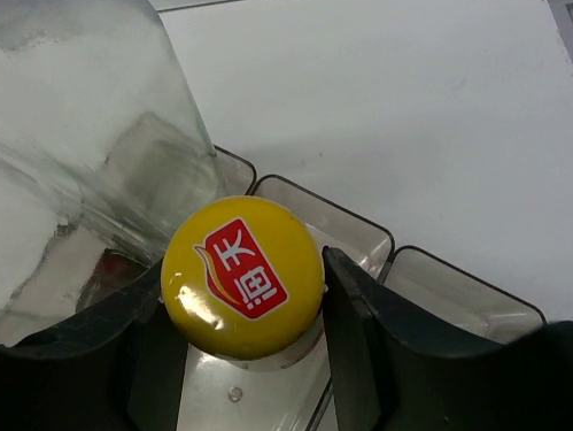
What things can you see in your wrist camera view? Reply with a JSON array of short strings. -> ["round-topped item with a red label", "black gripper fingers", "clear plastic bins", "large translucent object", "white surface"]
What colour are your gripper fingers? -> Black
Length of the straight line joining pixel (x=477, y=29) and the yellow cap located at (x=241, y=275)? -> Estimated: 314 mm.
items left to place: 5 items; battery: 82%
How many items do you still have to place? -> 5 items
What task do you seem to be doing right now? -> I seem to be picking up or placing a round-topped item at a row of clear bins.
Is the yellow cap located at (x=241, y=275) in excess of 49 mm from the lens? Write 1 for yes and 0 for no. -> 1
